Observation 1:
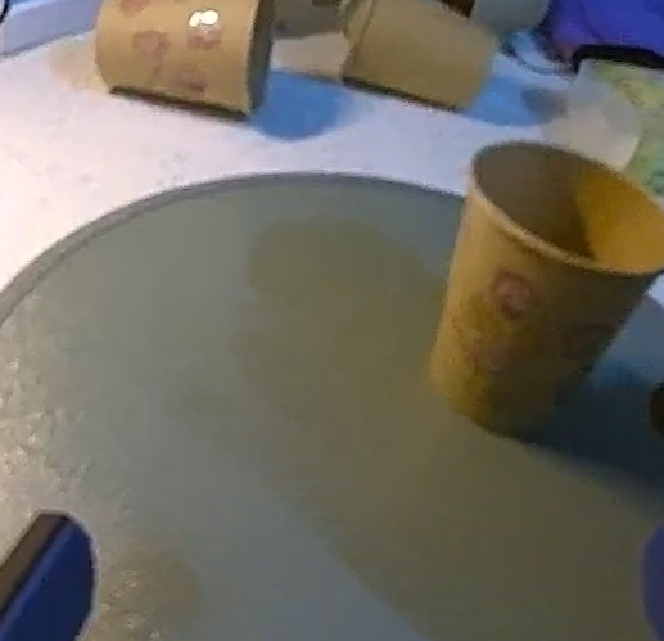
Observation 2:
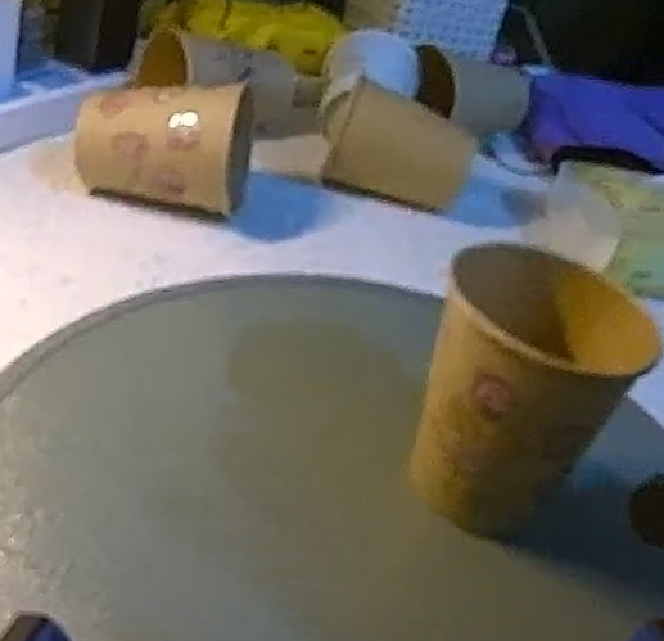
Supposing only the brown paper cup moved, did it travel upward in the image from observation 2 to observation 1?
yes
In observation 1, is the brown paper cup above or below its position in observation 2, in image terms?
above
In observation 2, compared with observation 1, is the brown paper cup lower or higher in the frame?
lower
